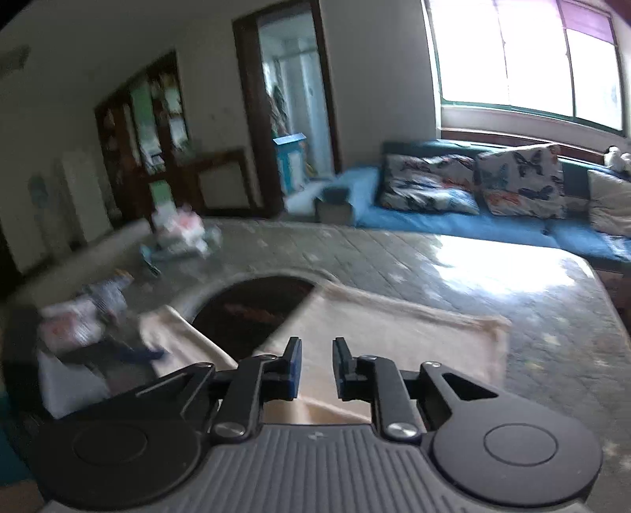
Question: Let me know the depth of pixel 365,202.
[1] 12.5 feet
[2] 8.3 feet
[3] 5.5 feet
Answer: 3

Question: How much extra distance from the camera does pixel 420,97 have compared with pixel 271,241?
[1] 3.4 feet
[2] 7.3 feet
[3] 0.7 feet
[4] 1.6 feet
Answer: 1

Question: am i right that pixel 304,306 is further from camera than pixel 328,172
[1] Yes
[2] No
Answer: 2

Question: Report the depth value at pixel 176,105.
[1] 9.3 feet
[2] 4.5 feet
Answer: 1

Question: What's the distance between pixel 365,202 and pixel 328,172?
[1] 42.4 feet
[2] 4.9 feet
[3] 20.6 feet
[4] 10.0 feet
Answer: 4

